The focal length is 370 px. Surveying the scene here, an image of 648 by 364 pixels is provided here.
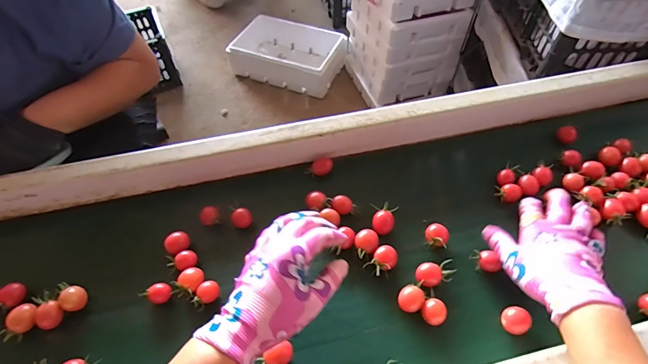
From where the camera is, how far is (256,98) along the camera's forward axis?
4.642 ft

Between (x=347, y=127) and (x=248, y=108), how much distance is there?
927 millimetres

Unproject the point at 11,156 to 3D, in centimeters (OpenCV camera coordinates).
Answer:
(-51.3, -4.1, 60.9)

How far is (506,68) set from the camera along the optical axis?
895 millimetres

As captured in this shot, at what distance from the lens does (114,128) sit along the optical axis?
0.717 metres

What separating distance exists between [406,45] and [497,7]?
247 mm

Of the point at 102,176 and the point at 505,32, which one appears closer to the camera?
the point at 102,176

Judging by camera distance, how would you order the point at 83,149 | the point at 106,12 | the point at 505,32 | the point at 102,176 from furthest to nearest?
the point at 505,32
the point at 83,149
the point at 106,12
the point at 102,176

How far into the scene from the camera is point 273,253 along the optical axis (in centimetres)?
33.5

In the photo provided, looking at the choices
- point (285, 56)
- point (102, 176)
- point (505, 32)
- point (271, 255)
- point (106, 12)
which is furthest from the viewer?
point (285, 56)

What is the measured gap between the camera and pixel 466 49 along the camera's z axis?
112.0 centimetres

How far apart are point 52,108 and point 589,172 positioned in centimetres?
82.2

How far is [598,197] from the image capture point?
18.79 inches

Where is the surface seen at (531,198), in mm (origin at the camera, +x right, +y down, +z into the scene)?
(270, 21, 481)

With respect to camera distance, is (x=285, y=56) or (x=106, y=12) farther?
(x=285, y=56)

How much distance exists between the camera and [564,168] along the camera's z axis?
51.0 centimetres

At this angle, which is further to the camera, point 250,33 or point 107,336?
point 250,33

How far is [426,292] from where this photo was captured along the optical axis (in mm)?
414

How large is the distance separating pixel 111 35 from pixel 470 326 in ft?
2.351

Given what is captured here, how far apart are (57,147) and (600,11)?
0.966 metres

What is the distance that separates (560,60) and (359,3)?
68.1 centimetres

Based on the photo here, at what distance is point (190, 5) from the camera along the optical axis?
1.705 m

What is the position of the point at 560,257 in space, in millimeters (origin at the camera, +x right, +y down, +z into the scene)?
(236, 76, 369)
